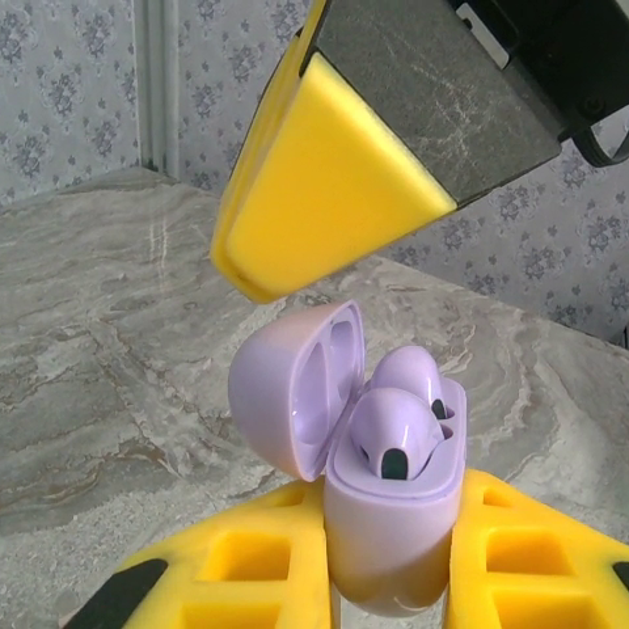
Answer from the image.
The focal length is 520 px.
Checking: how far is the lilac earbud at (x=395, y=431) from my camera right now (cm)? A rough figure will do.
about 7 cm

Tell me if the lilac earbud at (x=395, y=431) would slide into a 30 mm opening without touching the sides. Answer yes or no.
yes

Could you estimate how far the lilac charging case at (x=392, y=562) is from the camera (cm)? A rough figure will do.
about 7 cm

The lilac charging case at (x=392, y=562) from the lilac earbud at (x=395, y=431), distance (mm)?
about 18 mm

